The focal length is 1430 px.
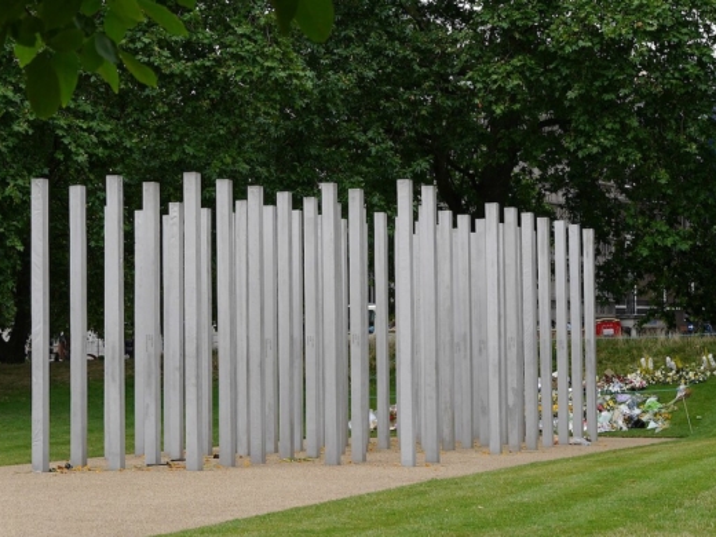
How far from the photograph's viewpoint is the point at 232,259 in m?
17.6

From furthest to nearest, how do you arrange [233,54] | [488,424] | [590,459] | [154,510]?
[233,54]
[488,424]
[590,459]
[154,510]

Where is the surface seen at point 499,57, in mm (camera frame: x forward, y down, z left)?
(32804, -4838, -3231)

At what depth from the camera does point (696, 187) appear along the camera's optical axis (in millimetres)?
32959

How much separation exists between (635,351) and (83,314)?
2035 cm

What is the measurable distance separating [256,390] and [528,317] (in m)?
4.73

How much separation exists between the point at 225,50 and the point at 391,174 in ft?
15.8

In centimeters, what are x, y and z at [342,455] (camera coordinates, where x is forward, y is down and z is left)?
(1819, 237, 20)

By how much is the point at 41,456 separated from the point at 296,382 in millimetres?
3598

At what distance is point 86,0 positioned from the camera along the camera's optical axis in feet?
16.2

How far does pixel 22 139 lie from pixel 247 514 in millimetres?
19020

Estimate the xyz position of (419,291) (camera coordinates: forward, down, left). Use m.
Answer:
(18.04, 0.29, -0.77)

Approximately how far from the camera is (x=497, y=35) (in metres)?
33.6

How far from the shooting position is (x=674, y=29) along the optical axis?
31.3 metres

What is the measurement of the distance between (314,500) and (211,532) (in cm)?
266

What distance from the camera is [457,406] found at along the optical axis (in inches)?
845

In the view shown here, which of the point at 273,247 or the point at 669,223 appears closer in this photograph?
the point at 273,247

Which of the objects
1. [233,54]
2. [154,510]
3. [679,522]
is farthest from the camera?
[233,54]

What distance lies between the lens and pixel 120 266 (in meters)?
17.5

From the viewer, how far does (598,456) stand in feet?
57.1

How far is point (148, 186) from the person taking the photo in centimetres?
1750

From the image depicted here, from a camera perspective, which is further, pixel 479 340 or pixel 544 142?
pixel 544 142

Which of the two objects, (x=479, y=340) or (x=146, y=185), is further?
(x=479, y=340)
